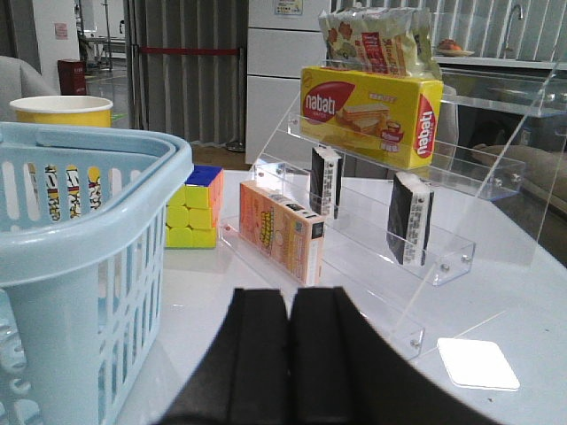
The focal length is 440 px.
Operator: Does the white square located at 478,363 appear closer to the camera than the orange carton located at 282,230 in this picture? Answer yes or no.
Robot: Yes.
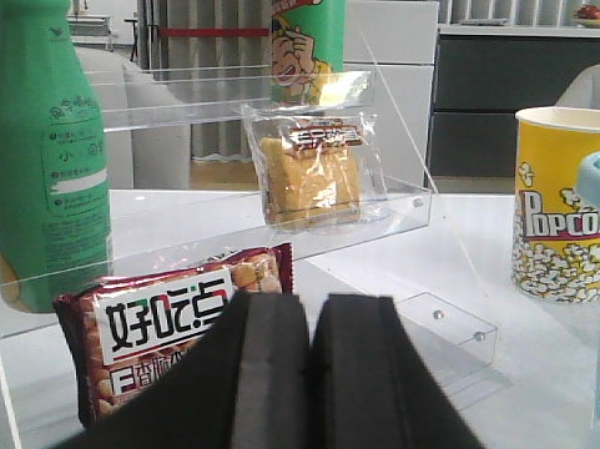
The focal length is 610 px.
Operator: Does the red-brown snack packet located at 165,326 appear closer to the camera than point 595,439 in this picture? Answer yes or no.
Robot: Yes.
